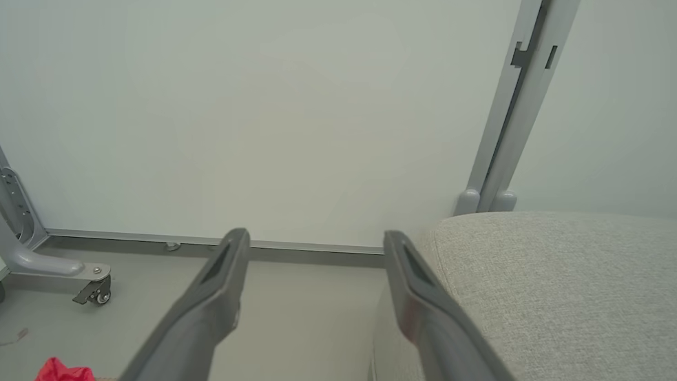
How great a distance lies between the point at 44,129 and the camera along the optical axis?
1.949 feet

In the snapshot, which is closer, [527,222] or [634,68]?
[527,222]

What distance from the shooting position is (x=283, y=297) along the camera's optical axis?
693 millimetres

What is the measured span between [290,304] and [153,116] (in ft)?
1.48

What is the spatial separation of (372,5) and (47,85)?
0.58m

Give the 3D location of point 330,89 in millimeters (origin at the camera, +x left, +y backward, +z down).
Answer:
(14, -580, -168)

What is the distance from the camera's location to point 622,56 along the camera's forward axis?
0.56 m

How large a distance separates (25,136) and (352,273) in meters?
0.74

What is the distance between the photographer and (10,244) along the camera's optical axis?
578mm

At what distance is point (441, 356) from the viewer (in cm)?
7.0

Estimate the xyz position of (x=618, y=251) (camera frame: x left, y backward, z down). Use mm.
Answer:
(-263, -332, 58)

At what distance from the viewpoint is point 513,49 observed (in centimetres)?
55.9

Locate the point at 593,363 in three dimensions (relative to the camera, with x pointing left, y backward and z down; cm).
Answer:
(-17.2, -23.2, 11.7)

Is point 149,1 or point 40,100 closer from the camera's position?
point 149,1

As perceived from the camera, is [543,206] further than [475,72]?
Yes

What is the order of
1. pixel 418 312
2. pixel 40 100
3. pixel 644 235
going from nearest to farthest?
pixel 418 312 < pixel 644 235 < pixel 40 100

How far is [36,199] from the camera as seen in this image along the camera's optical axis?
2.200 ft

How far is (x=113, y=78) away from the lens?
55.6 centimetres

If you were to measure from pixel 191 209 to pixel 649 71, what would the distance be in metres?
0.85

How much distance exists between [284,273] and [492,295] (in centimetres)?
53.5

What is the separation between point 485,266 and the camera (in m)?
0.33

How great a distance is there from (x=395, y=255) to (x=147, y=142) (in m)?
0.65

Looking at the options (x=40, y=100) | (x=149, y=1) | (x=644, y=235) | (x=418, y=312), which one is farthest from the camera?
(x=40, y=100)
